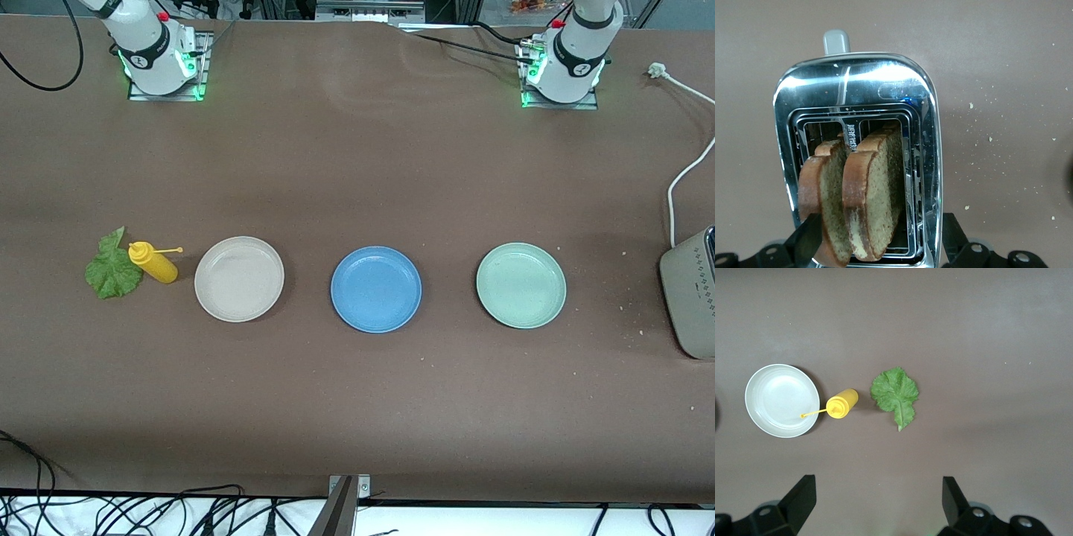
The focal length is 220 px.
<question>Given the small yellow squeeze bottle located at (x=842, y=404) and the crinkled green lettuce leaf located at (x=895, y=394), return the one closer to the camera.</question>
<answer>The small yellow squeeze bottle</answer>
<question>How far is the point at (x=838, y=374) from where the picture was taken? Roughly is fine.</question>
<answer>0.58 meters</answer>
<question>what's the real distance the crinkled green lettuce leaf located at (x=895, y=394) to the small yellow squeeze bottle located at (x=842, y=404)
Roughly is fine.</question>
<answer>0.17 meters</answer>
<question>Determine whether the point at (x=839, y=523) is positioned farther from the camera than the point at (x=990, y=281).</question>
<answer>Yes</answer>
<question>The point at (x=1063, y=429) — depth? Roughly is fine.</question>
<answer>0.60 meters</answer>
